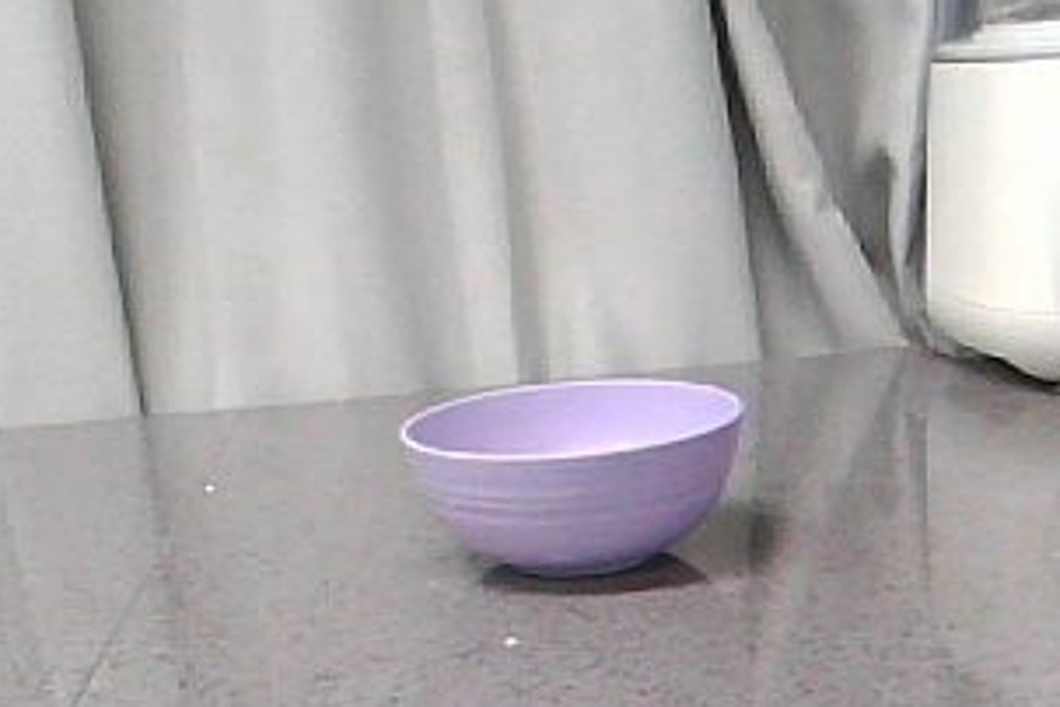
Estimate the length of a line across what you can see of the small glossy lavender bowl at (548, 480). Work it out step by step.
True size ≈ 11.4 cm
Endpoints: (425, 490), (729, 467)
Apparent size = √((729 − 425)² + (490 − 467)²) = 305 px
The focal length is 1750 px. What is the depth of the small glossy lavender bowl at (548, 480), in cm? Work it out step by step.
Depth = focal length × true size / apparent size = 1750 × 11.4 / 305 = 65.4 cm
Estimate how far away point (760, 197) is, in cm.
106.2
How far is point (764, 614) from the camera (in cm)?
62.5
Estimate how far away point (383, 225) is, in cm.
105.5
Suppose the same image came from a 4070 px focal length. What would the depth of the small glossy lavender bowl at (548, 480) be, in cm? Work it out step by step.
Depth = focal length × true size / apparent size = 4070 × 11.4 / 305 = 152.1 cm
